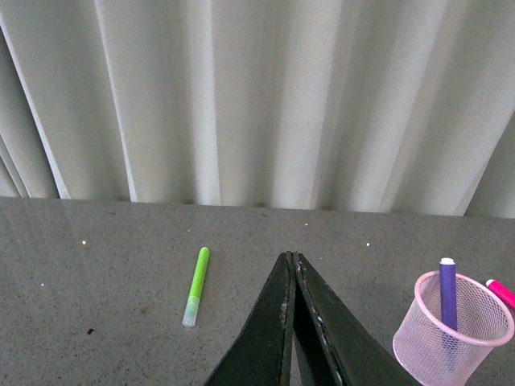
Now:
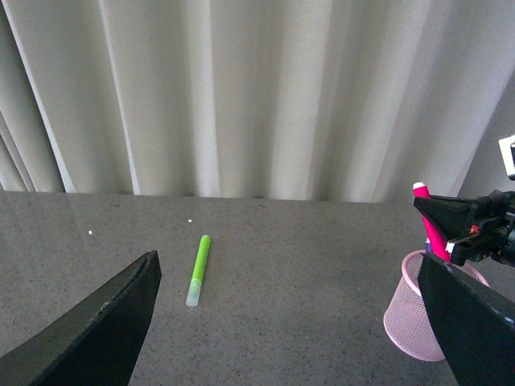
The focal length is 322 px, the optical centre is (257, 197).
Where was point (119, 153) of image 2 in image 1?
[116, 159]
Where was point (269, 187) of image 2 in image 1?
[271, 195]
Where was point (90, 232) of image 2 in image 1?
[84, 242]
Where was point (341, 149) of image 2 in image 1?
[347, 157]
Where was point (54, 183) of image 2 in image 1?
[48, 189]
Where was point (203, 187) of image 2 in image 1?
[203, 195]
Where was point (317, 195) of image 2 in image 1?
[322, 204]
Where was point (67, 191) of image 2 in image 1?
[62, 198]
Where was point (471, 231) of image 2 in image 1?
moved
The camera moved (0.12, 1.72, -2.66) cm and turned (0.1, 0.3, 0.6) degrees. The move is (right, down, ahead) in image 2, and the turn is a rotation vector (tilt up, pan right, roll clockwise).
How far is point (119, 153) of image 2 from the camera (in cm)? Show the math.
In image 1: (116, 159)
Lens distortion: small
Corrected for the turn = (116, 159) rotated by (-0.1, -0.3, -0.6) degrees = (114, 161)
Parallax in y = 161 − 153 = 8 px, too small to triangulate
Depth ≈ 64.1 cm
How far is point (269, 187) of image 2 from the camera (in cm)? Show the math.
In image 1: (271, 195)
Lens distortion: small
Corrected for the turn = (271, 195) rotated by (-0.1, -0.3, -0.6) degrees = (269, 195)
Parallax in y = 195 − 187 = 8 px, too small to triangulate
Depth ≈ 66.8 cm
